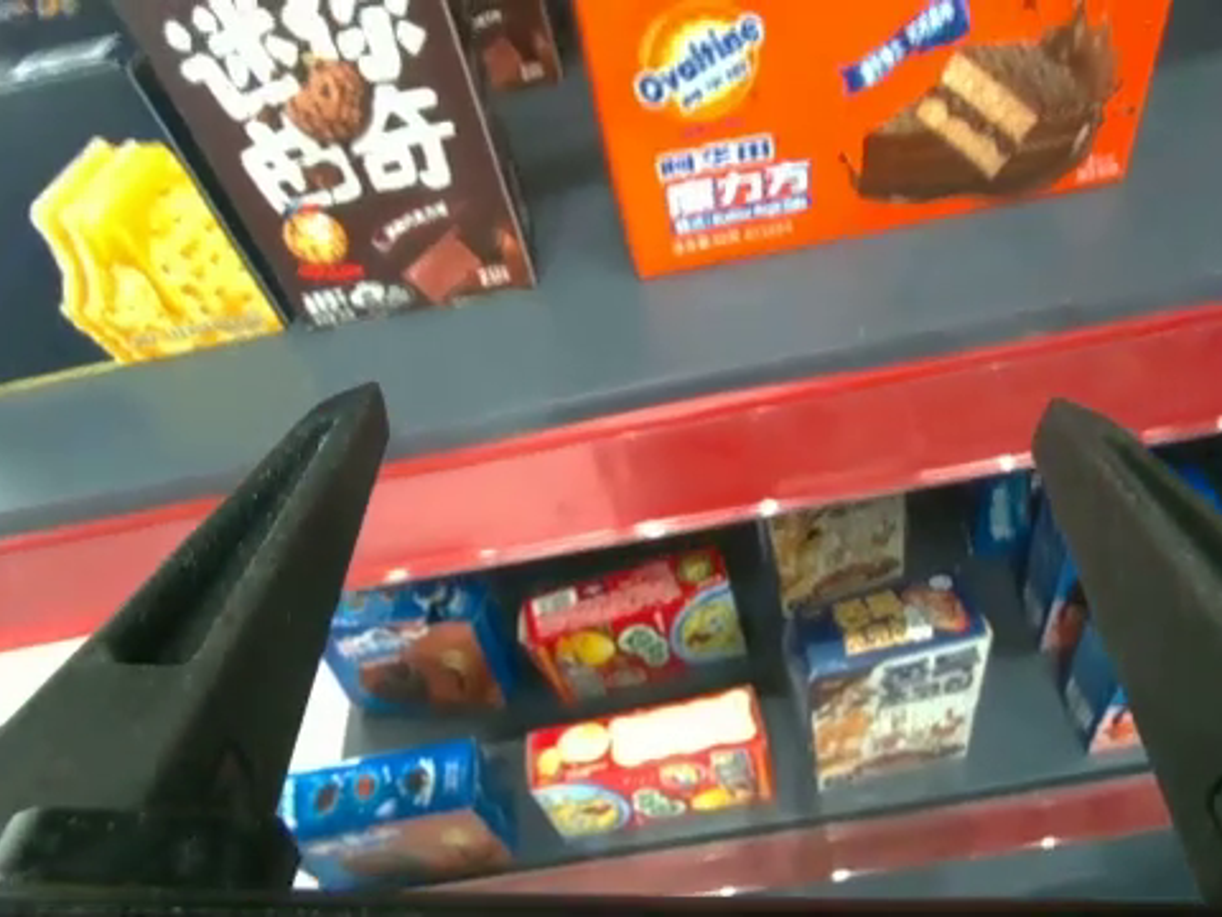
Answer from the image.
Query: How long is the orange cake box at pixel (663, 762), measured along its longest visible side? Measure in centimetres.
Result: About 15.2cm
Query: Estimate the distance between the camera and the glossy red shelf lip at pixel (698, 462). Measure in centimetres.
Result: About 26.7cm
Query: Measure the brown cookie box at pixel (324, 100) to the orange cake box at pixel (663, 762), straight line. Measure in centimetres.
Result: About 42.4cm
